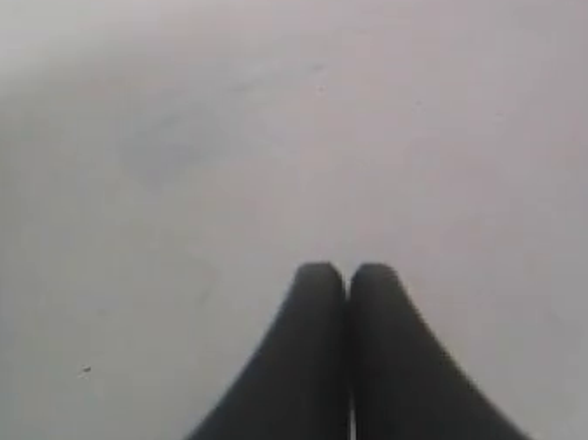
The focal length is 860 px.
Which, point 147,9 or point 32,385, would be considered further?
point 147,9

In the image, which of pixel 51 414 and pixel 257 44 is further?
pixel 257 44

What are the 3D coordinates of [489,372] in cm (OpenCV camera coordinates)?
(7.2, 5.5, 32.3)

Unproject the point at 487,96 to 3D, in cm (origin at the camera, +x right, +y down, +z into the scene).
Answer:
(8.9, -5.6, 38.9)

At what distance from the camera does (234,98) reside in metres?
0.42

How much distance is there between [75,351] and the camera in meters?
0.37

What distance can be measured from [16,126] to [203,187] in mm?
119

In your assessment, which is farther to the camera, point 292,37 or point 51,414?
point 292,37

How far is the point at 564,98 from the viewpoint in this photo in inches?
14.87

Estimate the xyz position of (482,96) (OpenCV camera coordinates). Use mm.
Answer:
(87, -56, 390)

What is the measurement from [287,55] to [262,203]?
0.09m

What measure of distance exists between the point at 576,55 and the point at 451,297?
0.442 ft

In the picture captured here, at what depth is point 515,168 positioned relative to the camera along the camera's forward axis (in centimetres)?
36.6

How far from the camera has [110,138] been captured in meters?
0.43

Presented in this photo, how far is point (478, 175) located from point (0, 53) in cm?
28.3

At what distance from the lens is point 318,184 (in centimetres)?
38.6

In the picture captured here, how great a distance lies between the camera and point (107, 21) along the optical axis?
0.48 m

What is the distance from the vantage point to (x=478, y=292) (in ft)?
1.12

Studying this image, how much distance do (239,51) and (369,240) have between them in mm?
137

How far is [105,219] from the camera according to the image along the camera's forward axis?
0.40m

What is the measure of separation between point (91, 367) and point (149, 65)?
0.17 meters
